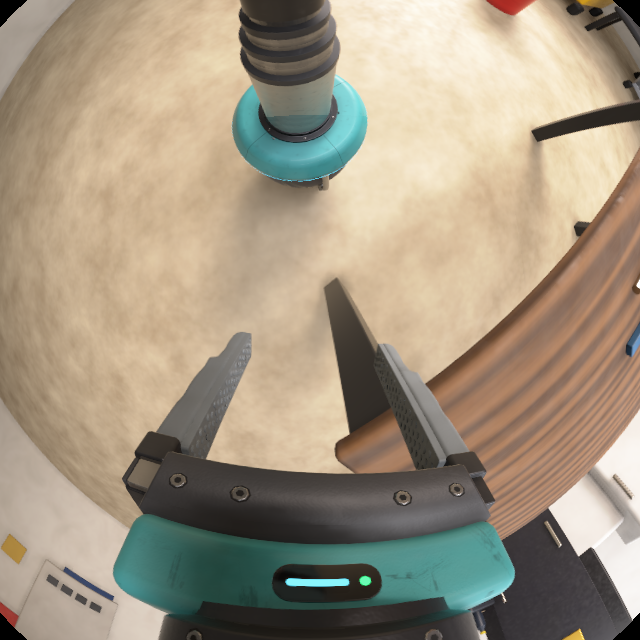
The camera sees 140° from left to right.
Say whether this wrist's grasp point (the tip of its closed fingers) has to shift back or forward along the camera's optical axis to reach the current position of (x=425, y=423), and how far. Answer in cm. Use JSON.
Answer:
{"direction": "back", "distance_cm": 7.6}

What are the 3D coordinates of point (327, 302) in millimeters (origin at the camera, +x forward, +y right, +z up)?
(809, 23, 54)

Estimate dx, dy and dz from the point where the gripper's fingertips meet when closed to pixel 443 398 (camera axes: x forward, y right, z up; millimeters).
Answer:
(50, 118, -53)

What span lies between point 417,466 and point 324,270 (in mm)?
969

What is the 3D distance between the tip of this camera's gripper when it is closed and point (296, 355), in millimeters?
985

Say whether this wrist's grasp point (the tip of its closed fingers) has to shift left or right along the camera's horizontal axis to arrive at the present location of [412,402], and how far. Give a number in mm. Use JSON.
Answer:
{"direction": "right", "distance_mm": 44}

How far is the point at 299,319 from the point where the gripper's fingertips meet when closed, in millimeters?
921

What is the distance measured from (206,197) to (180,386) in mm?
919

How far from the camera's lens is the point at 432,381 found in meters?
0.232

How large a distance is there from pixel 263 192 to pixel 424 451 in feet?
3.361

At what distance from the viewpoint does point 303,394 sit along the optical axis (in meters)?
1.205

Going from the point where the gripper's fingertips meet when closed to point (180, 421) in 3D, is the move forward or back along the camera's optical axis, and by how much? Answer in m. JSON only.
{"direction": "back", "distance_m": 0.090}

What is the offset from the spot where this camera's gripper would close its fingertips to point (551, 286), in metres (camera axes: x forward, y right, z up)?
(0.023, 0.238, 0.053)

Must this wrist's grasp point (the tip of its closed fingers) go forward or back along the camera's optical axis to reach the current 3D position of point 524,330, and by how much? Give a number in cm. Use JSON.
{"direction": "forward", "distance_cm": 3.0}

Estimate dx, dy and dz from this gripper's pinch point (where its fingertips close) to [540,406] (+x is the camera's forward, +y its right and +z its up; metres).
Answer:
(0.066, 0.280, -0.089)

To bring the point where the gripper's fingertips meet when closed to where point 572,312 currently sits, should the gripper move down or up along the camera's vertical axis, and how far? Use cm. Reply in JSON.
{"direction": "up", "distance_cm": 2.8}

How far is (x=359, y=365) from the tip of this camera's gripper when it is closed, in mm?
232

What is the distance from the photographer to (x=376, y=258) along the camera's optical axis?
100.9 centimetres

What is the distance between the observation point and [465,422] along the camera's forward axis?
22.9 cm

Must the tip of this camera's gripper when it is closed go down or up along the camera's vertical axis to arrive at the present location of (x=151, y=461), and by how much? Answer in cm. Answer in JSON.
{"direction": "down", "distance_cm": 2.1}
